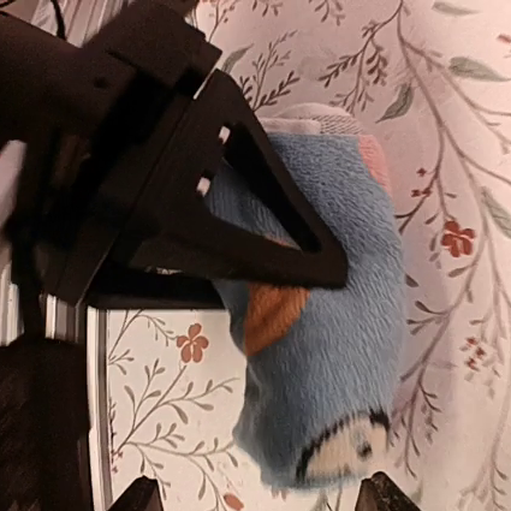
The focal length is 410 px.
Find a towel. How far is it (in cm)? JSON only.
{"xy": [320, 348], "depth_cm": 12.2}
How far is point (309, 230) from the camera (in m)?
0.129
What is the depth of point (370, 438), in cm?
11.6
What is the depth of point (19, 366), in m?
0.068
